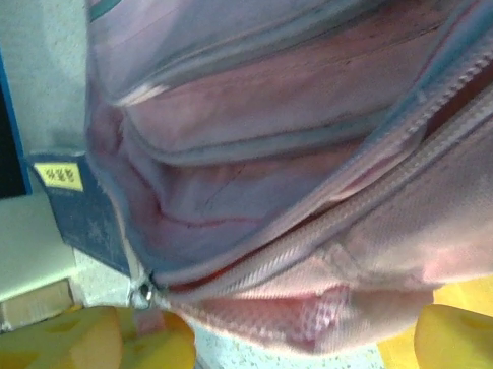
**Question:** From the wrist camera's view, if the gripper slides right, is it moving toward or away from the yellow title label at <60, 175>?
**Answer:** Away from

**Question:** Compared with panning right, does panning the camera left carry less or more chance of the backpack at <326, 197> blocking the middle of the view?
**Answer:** Less

